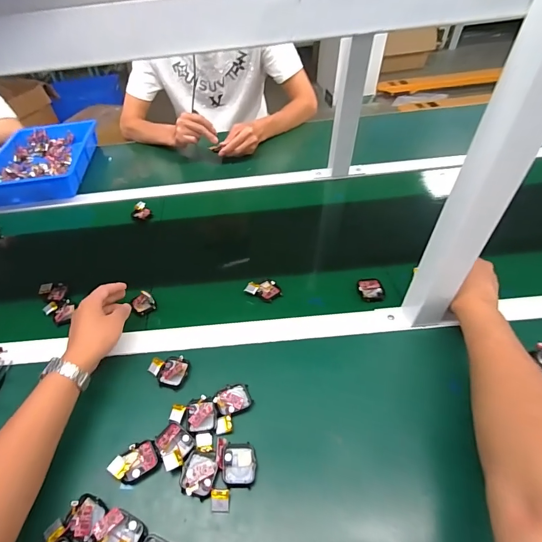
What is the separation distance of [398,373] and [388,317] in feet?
0.311

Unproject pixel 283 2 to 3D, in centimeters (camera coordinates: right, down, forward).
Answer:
(0.5, -20.3, 27.8)

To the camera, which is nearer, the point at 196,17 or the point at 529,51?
the point at 196,17

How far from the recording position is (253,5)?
0.895 ft

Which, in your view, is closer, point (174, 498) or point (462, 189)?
point (174, 498)

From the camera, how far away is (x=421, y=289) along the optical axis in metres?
0.509

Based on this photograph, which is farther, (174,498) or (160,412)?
(160,412)

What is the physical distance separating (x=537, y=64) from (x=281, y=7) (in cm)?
20.7

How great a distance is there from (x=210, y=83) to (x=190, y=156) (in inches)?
8.18

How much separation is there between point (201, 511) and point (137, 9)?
0.469m

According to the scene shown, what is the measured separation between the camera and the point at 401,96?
2.578m

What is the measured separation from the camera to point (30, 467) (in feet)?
1.046

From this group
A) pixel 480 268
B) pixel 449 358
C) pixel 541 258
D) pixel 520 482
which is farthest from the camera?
pixel 541 258

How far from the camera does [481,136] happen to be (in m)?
0.378

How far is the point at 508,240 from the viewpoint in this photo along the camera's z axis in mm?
1345

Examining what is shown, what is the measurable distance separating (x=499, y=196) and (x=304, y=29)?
257mm

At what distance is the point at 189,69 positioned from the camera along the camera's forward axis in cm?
99.7

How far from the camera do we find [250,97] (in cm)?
108.6

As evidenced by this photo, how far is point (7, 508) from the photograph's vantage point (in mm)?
291

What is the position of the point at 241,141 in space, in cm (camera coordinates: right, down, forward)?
(-8.3, -31.4, 86.5)

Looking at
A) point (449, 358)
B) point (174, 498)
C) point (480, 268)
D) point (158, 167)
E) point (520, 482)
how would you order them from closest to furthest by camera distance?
point (520, 482)
point (174, 498)
point (449, 358)
point (480, 268)
point (158, 167)

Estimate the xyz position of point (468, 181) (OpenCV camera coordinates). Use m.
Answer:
(0.199, -0.091, 0.400)

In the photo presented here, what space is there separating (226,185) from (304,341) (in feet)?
1.521
